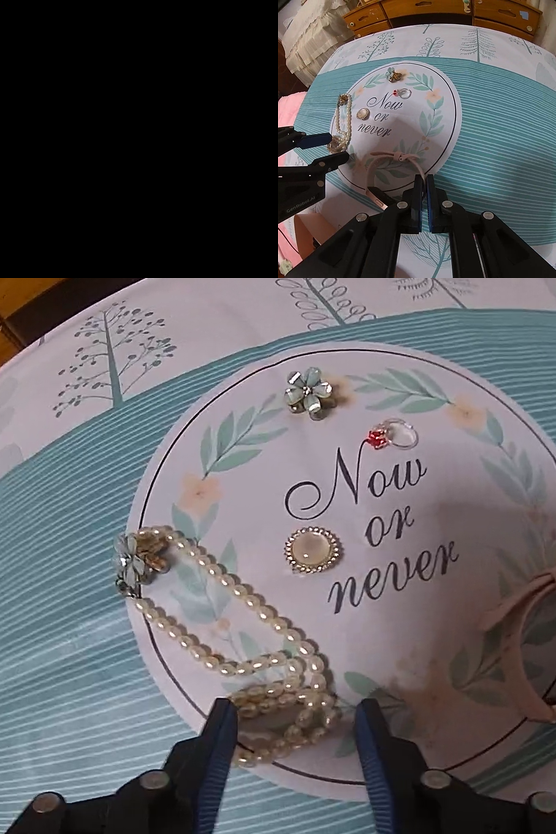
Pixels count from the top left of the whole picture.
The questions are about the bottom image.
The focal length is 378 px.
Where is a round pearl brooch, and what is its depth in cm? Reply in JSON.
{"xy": [313, 549], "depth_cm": 14.2}
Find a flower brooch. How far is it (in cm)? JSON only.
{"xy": [310, 393], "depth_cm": 14.3}
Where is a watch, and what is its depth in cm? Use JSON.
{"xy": [514, 642], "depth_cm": 11.5}
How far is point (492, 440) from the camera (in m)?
0.14
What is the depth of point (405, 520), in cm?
14.1
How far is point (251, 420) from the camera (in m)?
0.16
